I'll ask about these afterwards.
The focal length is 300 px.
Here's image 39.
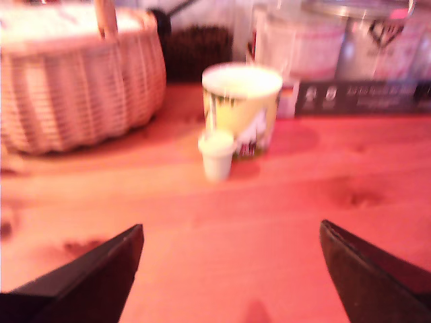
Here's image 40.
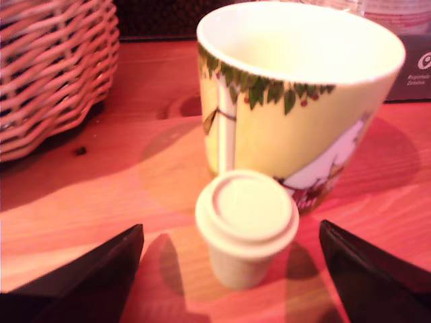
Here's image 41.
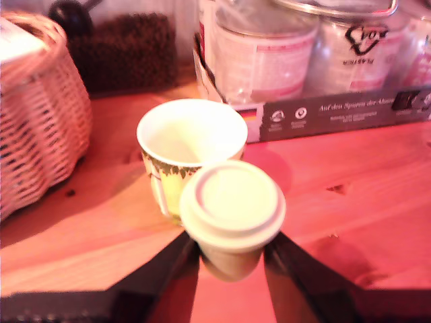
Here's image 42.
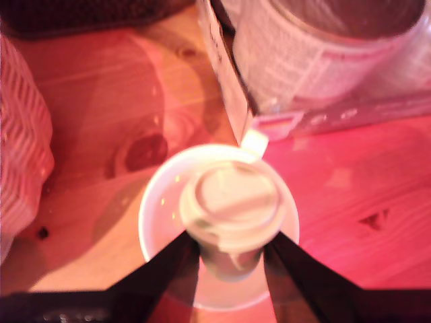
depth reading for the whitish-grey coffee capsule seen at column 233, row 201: 101 millimeters.
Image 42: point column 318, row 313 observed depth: 67 millimeters.
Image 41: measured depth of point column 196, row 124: 264 millimeters.
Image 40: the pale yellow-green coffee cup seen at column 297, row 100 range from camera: 100 millimeters.
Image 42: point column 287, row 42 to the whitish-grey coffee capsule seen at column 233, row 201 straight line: 108 millimeters.
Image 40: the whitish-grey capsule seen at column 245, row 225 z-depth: 101 millimeters.
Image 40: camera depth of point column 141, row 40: 308 millimeters.
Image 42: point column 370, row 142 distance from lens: 274 millimeters.
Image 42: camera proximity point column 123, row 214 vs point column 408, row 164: Point column 123, row 214.
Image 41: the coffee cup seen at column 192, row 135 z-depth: 271 millimeters.
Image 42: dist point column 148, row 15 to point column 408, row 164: 270 millimeters.
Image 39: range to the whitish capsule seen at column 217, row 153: 274 millimeters.
